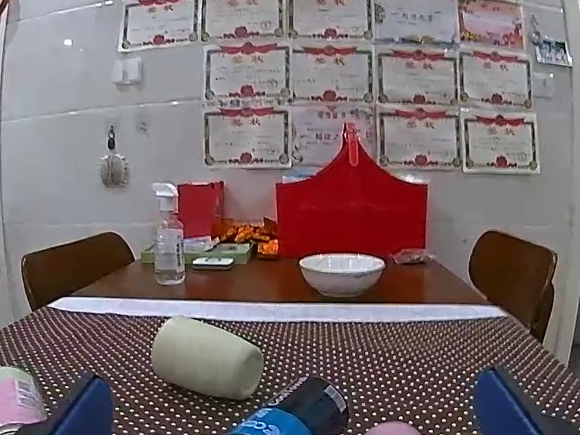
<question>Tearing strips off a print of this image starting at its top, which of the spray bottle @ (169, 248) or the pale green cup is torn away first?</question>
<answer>The spray bottle.</answer>
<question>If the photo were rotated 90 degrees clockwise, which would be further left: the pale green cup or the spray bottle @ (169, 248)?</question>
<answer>The pale green cup.</answer>
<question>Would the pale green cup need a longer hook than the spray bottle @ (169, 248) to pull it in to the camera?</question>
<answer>No.</answer>
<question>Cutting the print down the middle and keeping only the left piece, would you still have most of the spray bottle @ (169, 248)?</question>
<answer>Yes.</answer>
